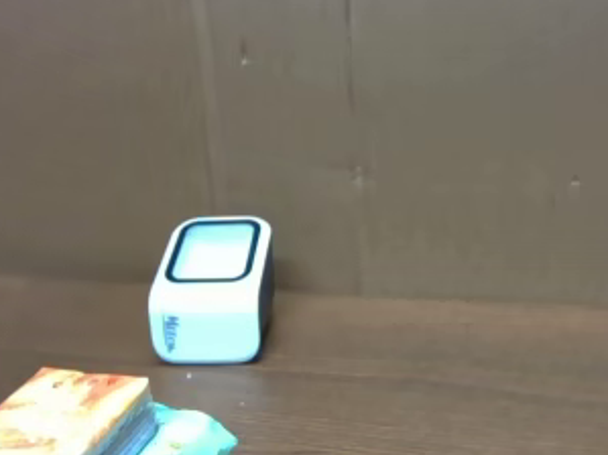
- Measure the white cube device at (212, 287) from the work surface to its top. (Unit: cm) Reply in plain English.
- It stands 8.7 centimetres high.
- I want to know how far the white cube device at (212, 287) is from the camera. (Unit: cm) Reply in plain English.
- Roughly 52.2 centimetres.
